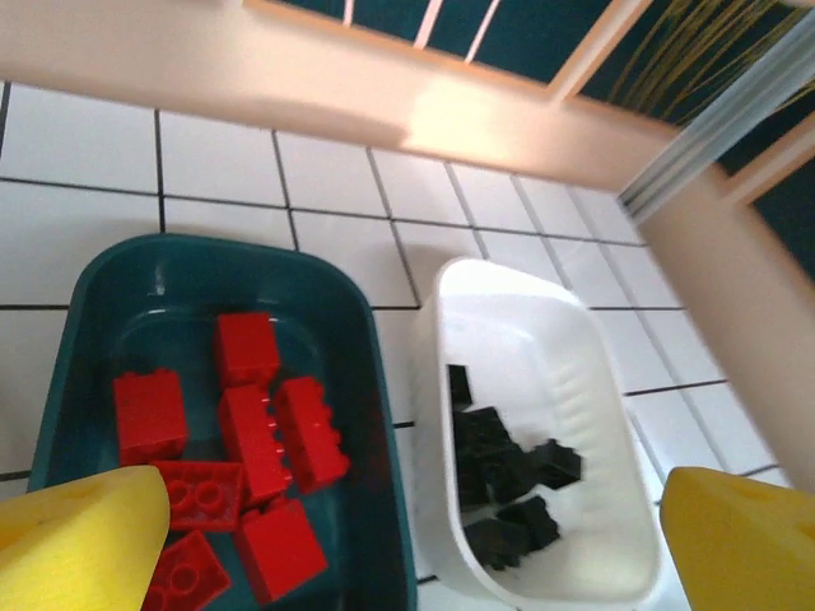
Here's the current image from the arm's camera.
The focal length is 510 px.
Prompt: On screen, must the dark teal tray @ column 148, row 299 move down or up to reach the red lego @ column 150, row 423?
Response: down

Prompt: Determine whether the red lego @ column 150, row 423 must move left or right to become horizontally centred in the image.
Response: right

